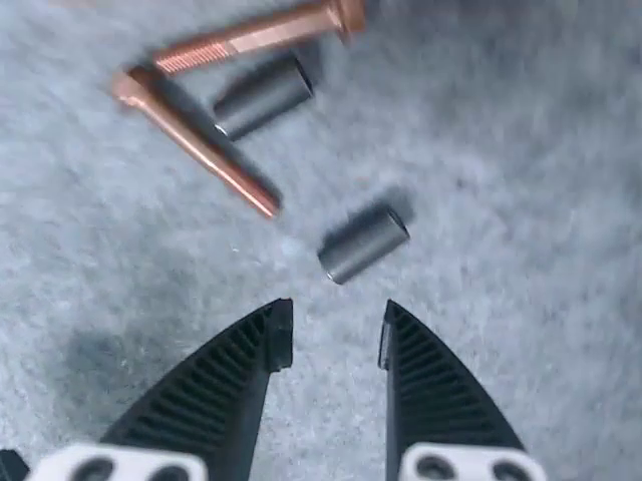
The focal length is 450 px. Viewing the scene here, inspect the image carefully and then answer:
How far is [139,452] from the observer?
74mm

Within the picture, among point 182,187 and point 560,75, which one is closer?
point 560,75

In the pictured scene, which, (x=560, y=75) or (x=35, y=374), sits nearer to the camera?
(x=560, y=75)

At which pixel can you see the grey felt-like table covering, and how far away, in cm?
[522, 150], 17.3 cm

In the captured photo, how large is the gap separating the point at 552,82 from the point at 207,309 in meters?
0.166

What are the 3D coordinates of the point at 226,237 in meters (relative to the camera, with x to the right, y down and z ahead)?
(-0.044, -0.001, 0.190)

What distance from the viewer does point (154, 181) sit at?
0.600 ft

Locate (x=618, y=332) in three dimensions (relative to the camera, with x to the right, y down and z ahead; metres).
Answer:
(0.127, 0.040, 0.201)

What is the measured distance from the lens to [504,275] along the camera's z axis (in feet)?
0.630

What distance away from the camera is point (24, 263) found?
0.650ft

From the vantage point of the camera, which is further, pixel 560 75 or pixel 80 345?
pixel 80 345

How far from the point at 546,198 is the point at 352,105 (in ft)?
0.277

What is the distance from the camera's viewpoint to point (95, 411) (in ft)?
0.747

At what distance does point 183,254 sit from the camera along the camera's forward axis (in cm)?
19.4

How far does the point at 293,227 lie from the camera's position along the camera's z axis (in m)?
0.188

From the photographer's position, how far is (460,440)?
0.268ft

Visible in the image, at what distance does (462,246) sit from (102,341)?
16.9 cm

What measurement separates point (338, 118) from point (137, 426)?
0.412 ft
